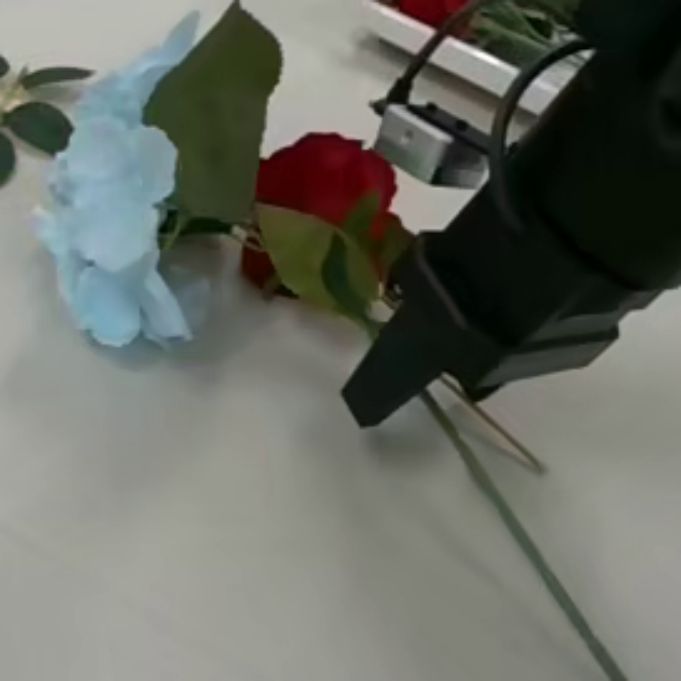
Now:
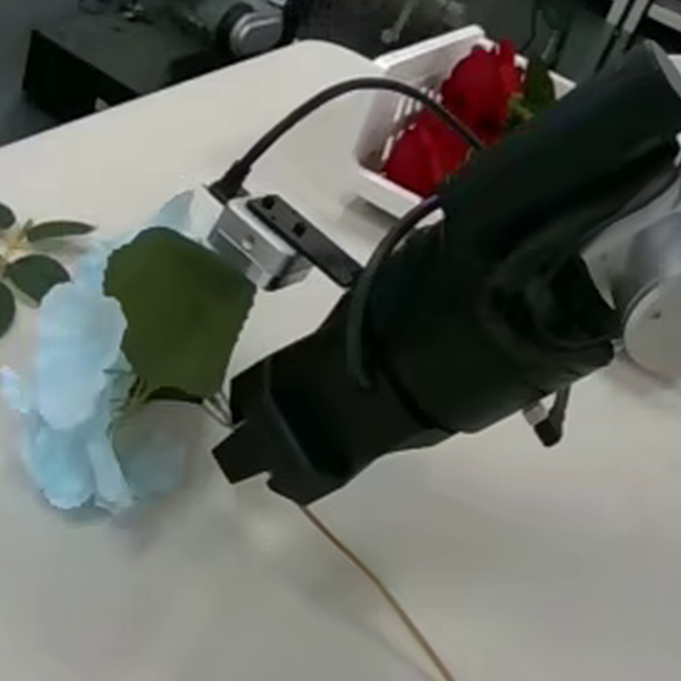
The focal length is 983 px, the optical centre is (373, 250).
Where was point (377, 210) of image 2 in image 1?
[391, 47]
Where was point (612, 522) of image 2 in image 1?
[644, 349]
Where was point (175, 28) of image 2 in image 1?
out of view
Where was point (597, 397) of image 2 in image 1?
hidden
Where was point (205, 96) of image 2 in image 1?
out of view
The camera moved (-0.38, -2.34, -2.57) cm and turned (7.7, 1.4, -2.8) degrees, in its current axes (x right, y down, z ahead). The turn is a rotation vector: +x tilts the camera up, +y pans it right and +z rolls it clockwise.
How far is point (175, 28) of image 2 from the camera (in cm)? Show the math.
Match in image 1: out of view, so can't triangulate
Depth by eye ≈ 265.5 cm
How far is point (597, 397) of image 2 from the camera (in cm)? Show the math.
Match in image 1: hidden, so can't triangulate
Depth by eye ≈ 71.0 cm
